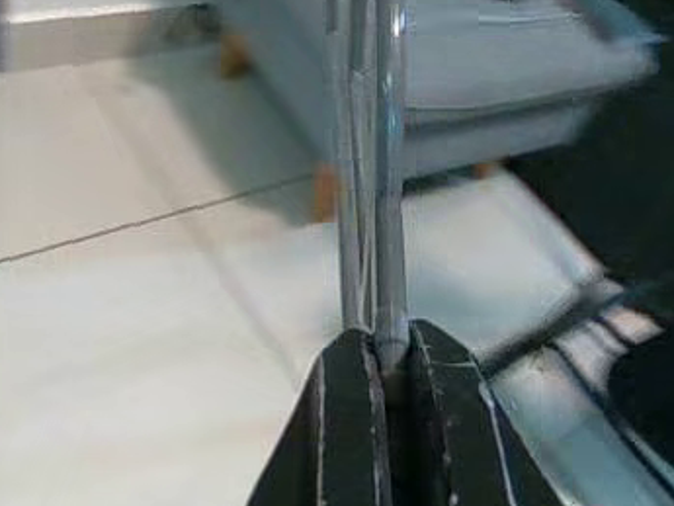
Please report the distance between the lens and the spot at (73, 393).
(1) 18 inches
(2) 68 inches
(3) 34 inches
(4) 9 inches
(3)
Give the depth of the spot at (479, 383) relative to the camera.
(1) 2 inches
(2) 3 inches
(2)
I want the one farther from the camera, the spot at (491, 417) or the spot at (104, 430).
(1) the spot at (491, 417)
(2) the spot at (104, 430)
(2)
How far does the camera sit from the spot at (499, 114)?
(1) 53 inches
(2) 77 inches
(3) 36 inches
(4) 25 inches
(3)
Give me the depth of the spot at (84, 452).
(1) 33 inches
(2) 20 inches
(1)
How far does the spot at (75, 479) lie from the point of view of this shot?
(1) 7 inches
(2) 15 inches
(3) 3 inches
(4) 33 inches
(4)
